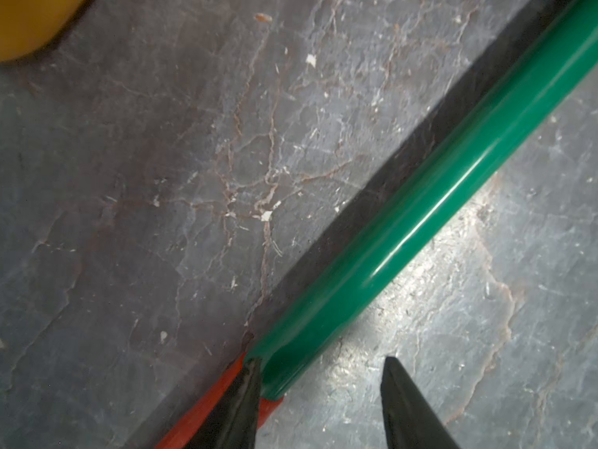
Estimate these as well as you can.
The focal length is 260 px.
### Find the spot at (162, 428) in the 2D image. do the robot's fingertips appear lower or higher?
In the 2D image, the robot's fingertips appear higher than the spot at (162, 428).

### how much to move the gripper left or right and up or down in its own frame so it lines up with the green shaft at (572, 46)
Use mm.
It's 85 mm to the right and 100 mm up in the gripper's frame.

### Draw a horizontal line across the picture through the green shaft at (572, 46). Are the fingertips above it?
No.

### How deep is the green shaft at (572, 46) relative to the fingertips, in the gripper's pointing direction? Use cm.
4.2 cm in the pointing direction.

